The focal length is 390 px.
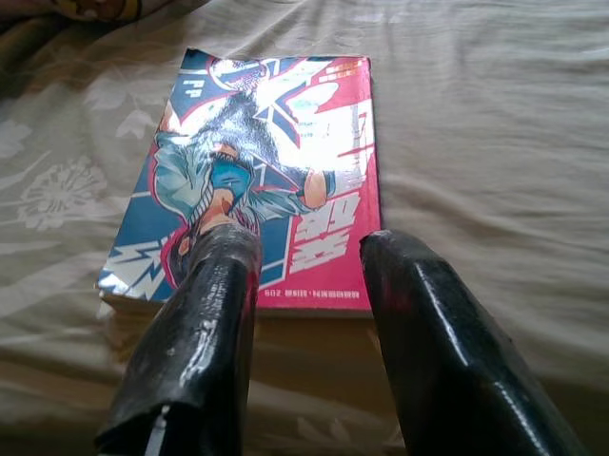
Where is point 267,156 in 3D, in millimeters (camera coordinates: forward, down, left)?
(257, -46, 22)

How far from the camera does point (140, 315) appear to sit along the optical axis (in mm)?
210

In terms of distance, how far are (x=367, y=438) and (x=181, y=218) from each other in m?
0.162

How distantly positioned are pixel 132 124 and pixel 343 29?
0.204m

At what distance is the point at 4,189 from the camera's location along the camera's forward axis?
257 mm

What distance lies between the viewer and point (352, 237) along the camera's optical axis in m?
0.218

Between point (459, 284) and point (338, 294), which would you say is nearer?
point (459, 284)

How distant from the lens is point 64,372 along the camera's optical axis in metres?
0.204

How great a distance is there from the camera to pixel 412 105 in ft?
0.937

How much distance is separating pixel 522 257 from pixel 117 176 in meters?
0.260

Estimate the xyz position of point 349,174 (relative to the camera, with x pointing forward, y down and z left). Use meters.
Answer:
(0.243, -0.032, -0.031)

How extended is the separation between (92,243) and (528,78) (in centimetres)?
33.9

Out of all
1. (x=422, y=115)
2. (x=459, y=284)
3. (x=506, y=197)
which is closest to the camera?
(x=459, y=284)

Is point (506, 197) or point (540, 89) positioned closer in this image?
point (506, 197)

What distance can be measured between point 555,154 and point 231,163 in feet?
0.713

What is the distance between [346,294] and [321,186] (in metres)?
0.075

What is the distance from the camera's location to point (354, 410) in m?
0.199

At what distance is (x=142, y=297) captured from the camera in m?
0.203

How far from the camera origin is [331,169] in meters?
0.247

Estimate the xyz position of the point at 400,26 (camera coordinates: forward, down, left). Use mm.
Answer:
(345, -183, -91)

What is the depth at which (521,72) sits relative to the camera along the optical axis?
30.1 centimetres

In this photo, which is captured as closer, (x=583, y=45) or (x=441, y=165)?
(x=441, y=165)

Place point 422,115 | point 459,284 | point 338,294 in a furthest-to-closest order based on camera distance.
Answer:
1. point 422,115
2. point 338,294
3. point 459,284
